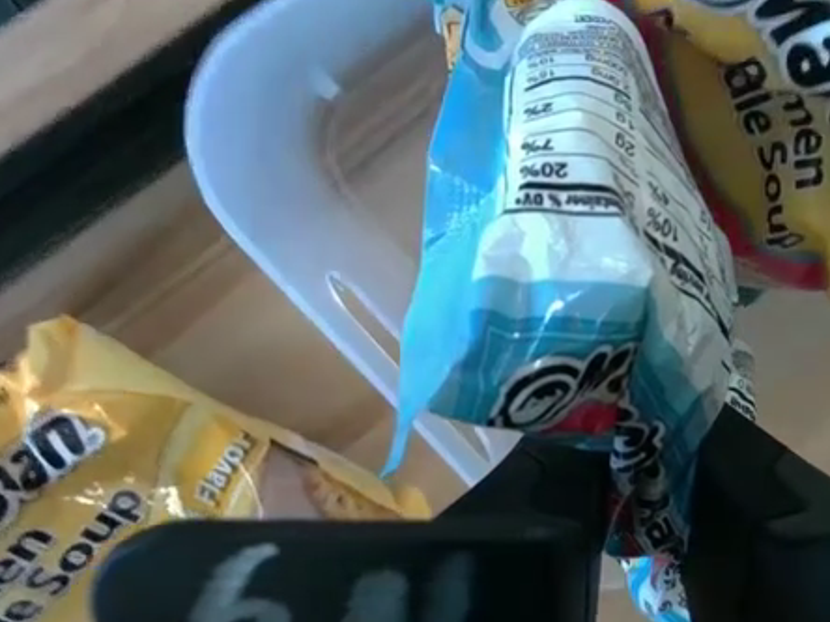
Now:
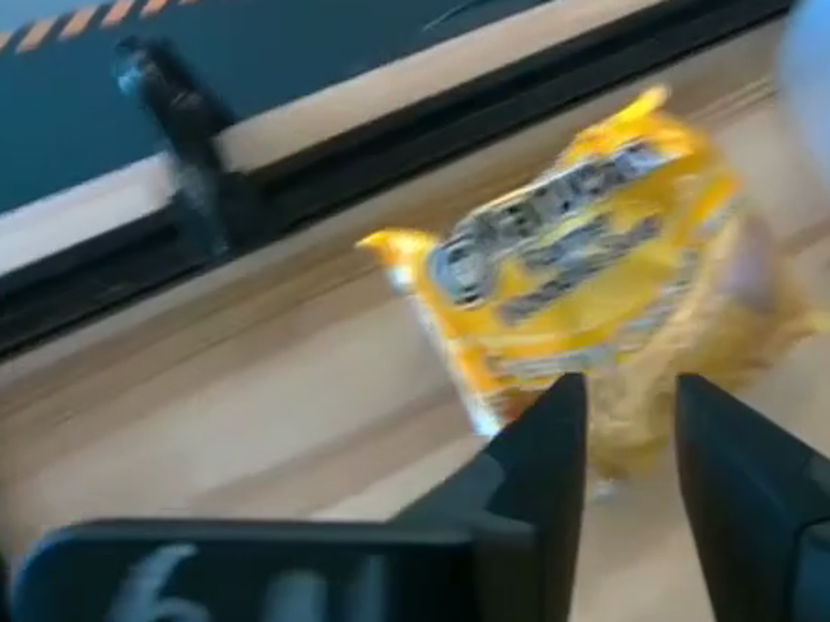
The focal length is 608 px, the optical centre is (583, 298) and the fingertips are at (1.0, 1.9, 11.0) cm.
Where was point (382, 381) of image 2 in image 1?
out of view
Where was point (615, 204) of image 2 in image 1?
[53, 505]
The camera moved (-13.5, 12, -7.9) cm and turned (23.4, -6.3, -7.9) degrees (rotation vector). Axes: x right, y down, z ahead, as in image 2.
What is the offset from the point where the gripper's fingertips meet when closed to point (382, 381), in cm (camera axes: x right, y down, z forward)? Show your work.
In image 1: out of view, so can't triangulate
Depth by eye ~ 21.9 cm
Right of the camera = (x - centre x) * depth / focal length = (382 - 583) * 21.9 / 608 = -7.2 cm
Down from the camera = (y - centre y) * depth / focal length = (381 - 298) * 21.9 / 608 = 3.0 cm
From the fingertips = (right, down, depth) - fingertips = (-7.2, 3.0, 21.9) - (1.0, 1.9, 11.0) = (-8.2, 1.1, 10.9) cm
If I closed now, would that point be between the fingertips? no
